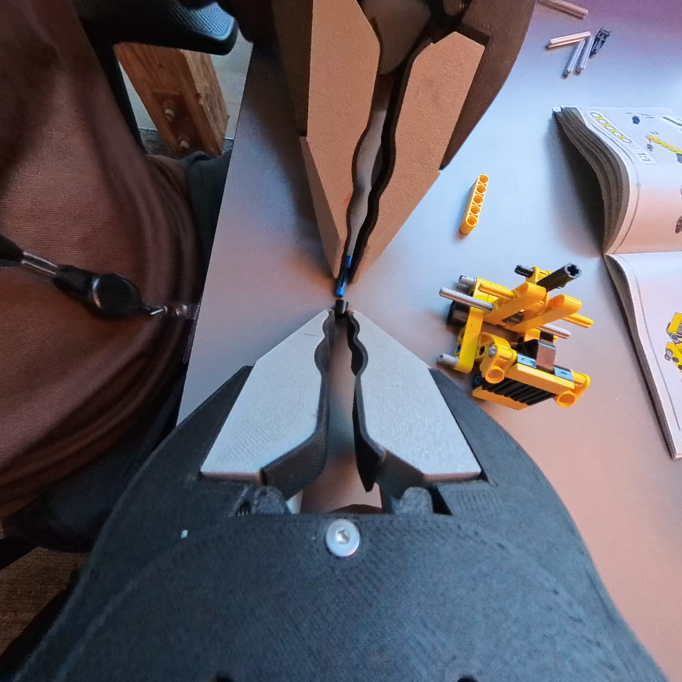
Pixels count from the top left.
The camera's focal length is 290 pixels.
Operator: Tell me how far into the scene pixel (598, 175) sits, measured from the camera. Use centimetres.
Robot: Pixel (598, 175) appears at a camera distance of 17.9 cm.
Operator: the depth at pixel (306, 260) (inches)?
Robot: The camera sees pixel (306, 260) at a depth of 6.4 in.
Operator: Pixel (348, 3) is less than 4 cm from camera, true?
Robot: No.
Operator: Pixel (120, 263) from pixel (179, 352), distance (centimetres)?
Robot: In the real scene, pixel (120, 263) and pixel (179, 352) are separated by 8.0 cm, point to point.
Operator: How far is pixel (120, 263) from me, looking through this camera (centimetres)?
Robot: Pixel (120, 263) lies at roughly 18.9 cm from the camera.
